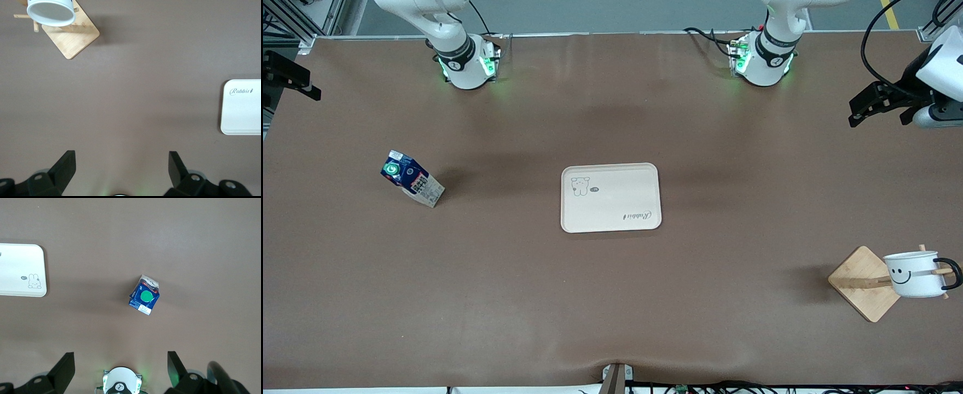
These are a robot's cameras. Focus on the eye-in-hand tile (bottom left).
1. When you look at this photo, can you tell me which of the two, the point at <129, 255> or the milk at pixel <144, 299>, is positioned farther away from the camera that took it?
the point at <129, 255>
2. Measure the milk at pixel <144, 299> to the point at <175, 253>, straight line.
27.4 centimeters
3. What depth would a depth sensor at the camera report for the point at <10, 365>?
80.1 centimeters
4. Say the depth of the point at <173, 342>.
70.9 centimeters
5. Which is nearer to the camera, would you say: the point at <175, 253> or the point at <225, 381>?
the point at <225, 381>
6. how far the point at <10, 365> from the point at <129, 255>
81.8 centimeters
